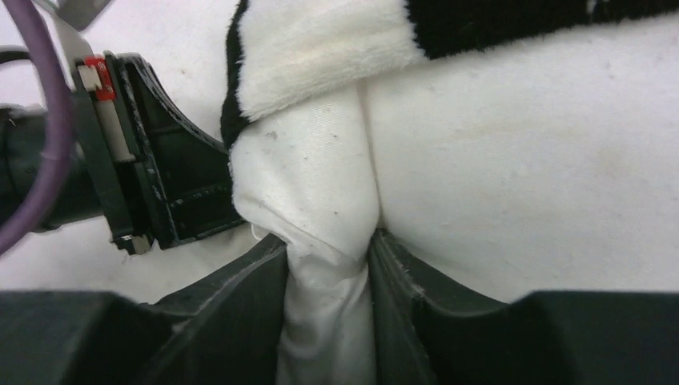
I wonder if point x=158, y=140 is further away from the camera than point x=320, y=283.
yes

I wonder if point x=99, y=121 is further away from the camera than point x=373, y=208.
yes

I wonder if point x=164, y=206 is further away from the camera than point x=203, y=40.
no

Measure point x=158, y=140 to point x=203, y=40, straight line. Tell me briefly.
About 197 mm apart.

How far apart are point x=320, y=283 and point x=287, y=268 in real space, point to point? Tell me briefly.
Roughly 13 mm.

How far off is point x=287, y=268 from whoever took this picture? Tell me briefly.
Around 122 mm.

